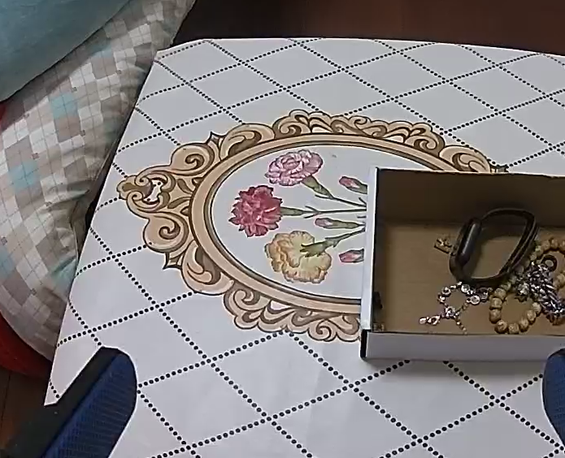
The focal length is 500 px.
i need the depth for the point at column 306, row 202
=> 16.5 inches
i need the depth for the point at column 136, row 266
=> 16.1 inches
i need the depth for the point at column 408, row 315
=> 14.2 inches
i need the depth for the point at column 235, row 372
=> 14.1 inches
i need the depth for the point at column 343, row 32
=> 45.5 inches
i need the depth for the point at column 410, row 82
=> 18.5 inches
